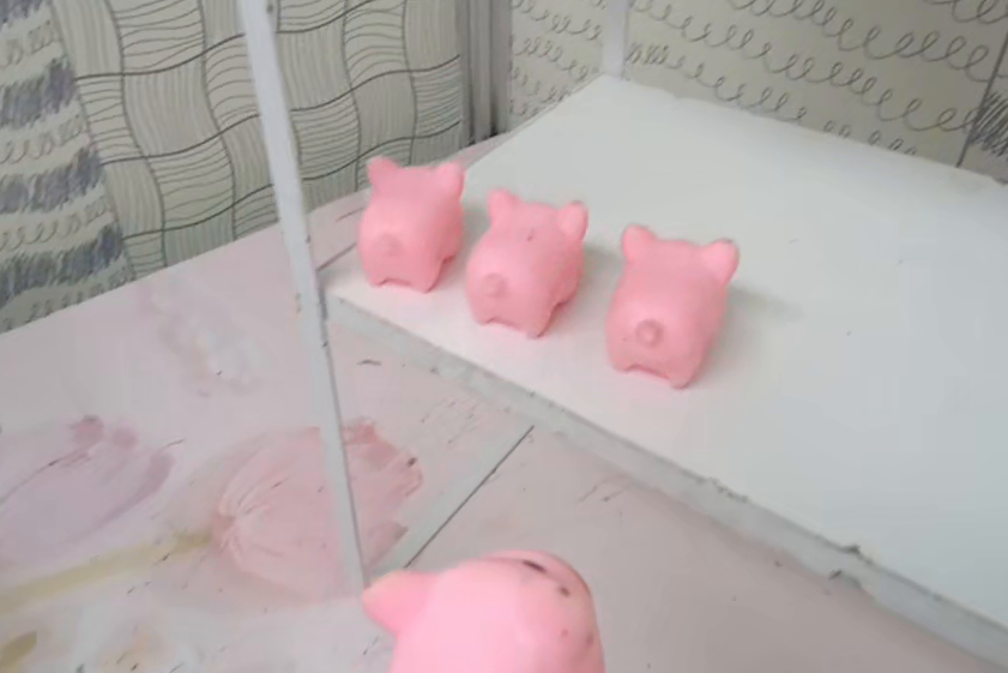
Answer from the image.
**If the image were mistakenly rotated a full 360 degrees, which side of centre would the pink toy pig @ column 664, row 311 land on, right or left? Answer in JSON.**
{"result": "right"}

**Scanning the photo from its left edge to its right, does the centre come after or before the pink toy pig? Answer in JSON.**
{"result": "before"}

